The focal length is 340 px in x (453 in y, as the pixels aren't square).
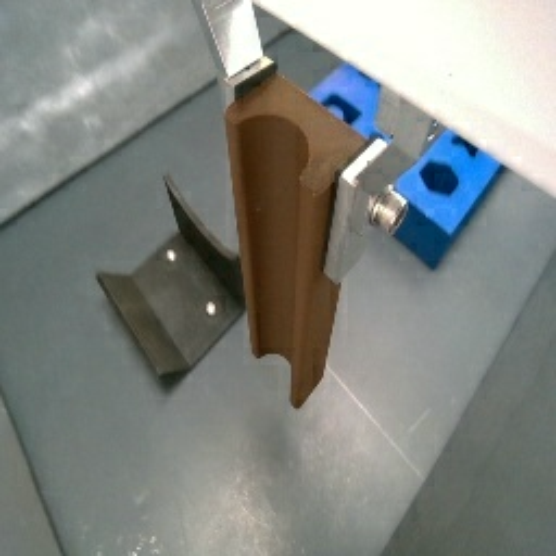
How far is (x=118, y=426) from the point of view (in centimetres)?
32.3

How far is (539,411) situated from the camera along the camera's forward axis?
0.271m

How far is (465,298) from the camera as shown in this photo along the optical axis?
1.217 feet

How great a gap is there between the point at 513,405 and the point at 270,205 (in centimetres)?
26.7

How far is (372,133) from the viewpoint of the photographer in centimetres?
41.1

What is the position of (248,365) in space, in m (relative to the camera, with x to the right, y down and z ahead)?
(-0.023, 0.065, 0.346)

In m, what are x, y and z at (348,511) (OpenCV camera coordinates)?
(0.065, 0.147, 0.287)

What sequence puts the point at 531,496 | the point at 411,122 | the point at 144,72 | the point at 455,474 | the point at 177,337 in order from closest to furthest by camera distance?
the point at 411,122, the point at 531,496, the point at 455,474, the point at 177,337, the point at 144,72

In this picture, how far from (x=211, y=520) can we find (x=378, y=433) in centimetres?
15.9

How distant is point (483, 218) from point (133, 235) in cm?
43.5

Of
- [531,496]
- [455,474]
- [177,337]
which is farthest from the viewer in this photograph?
[177,337]

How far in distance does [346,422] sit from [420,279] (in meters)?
0.155

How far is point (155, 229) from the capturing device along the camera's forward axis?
0.428 meters

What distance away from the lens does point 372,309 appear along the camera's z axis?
1.211ft

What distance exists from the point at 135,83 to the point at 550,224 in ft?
1.882

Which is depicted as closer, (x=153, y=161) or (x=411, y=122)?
(x=411, y=122)

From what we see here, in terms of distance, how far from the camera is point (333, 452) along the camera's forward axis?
0.307 metres

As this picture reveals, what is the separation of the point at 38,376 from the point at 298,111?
355 mm

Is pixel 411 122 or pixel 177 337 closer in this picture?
pixel 411 122

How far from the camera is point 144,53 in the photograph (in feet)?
1.654

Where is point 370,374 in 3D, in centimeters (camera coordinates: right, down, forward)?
(9.8, 7.0, 33.8)

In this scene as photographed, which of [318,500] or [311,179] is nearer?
[311,179]

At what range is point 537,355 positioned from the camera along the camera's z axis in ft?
1.011
